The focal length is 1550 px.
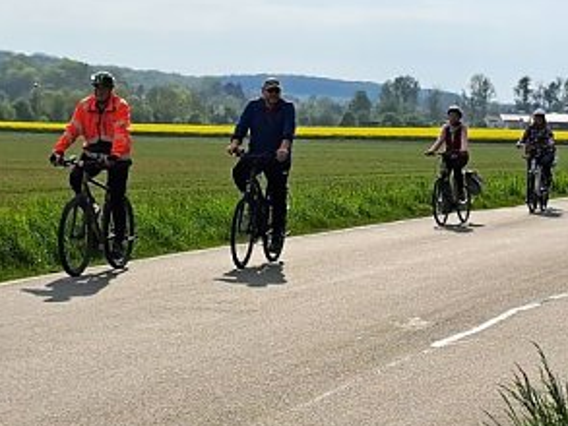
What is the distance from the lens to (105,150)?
51.8 ft

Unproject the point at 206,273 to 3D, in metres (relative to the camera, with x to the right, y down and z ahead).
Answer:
(-0.79, 0.62, 15.73)

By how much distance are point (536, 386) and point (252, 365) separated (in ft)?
6.09

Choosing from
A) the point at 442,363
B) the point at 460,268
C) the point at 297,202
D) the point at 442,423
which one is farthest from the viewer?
the point at 297,202

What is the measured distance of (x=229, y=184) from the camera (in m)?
49.3

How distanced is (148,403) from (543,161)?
2119 cm

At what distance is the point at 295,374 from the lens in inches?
380

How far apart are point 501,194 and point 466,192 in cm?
882

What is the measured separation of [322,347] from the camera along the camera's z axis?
10.8 meters

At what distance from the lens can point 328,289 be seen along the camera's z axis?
14414 mm

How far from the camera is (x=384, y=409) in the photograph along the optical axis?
8.64 m

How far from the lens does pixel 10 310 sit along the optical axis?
1247 centimetres

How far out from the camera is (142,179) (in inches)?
2103

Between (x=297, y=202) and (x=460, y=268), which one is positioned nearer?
(x=460, y=268)

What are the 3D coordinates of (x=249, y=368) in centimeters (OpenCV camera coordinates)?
(-22, 99, 981)

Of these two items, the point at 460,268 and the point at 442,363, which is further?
the point at 460,268

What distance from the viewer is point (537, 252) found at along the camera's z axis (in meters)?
18.9

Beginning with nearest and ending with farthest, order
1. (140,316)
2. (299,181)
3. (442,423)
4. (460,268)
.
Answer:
(442,423)
(140,316)
(460,268)
(299,181)

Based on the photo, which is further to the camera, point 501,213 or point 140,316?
point 501,213

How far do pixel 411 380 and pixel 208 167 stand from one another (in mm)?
56883

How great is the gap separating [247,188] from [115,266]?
179 centimetres

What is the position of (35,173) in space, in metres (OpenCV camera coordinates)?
(-9.40, -1.51, 58.49)

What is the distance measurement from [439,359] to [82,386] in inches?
102
